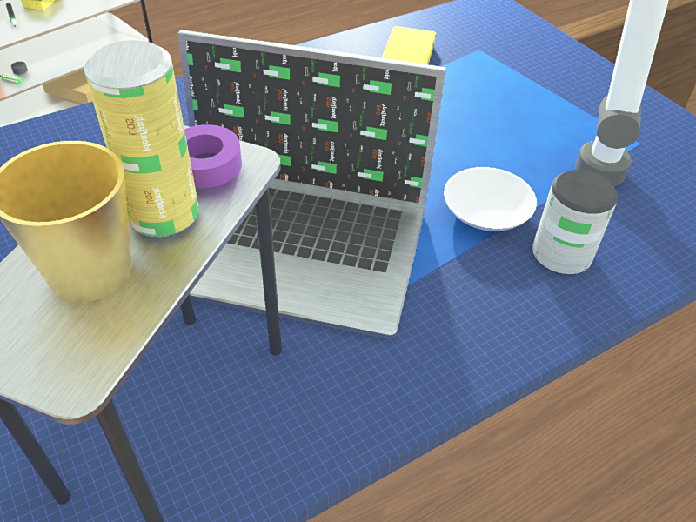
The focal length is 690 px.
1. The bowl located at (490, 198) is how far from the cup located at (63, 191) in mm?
599
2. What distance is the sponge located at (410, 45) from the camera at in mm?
1148
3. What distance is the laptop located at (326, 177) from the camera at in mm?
898
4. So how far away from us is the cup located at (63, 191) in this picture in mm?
468
